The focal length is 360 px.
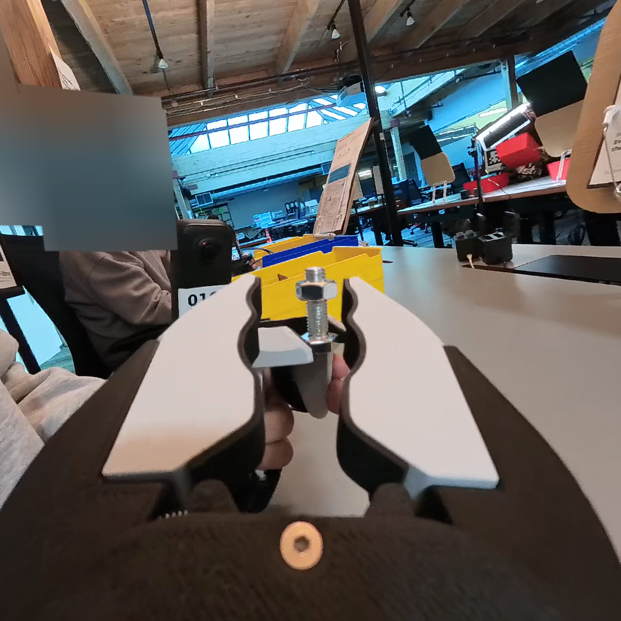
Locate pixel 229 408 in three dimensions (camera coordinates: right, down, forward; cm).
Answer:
(-1.7, 2.1, 7.6)

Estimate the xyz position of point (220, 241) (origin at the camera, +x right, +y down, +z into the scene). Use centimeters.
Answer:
(-6.9, -5.2, 26.6)

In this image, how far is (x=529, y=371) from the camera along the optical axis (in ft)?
1.117

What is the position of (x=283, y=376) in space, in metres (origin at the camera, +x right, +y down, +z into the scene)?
(-0.018, 0.042, 0.226)

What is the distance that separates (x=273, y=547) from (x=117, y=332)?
45.37 inches

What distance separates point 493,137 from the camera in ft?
6.902

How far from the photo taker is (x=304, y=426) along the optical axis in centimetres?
34.8

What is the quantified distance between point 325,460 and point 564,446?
0.169 m

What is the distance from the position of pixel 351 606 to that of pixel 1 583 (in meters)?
0.048

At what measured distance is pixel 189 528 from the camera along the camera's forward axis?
0.172 feet

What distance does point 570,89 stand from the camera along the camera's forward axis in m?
1.634

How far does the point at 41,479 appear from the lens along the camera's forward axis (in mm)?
62

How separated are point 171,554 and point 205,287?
23.5 centimetres

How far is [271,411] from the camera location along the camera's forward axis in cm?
22.9

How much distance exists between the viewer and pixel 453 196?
2.933m

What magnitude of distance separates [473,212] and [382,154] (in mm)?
1155

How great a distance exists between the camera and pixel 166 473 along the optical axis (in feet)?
0.208

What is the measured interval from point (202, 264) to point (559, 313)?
1.399 feet
